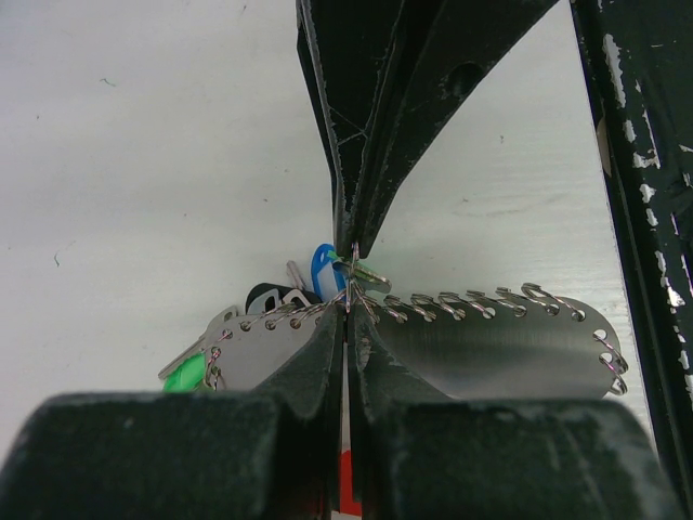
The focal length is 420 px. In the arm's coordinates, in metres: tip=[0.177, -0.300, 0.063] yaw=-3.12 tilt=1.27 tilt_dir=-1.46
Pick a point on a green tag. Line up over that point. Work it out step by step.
Green tag: at (188, 374)
Where the gripper would land: (376, 340)
Error right in the picture ≈ -0.092 m
Error up in the picture ≈ -0.013 m
Picture right, in the arm's axes = (cos(yaw), sin(yaw)) = (cos(-3.12), sin(-3.12)) = (-1.000, -0.022)
Picture up, in the arm's axes = (-sin(yaw), cos(yaw)) = (0.022, -1.000)
Move = error right × picture right + error up × picture up = -0.092 × (-1.000, -0.022) + (-0.013) × (0.022, -1.000) = (0.092, 0.015) m
New position = tip + move = (0.177, -0.300) + (0.092, 0.015) = (0.269, -0.285) m
Distance to move = √(0.092² + 0.015²) = 0.093 m
Lined up to begin with (within 0.02 m)? 0.093 ≥ 0.02, so no
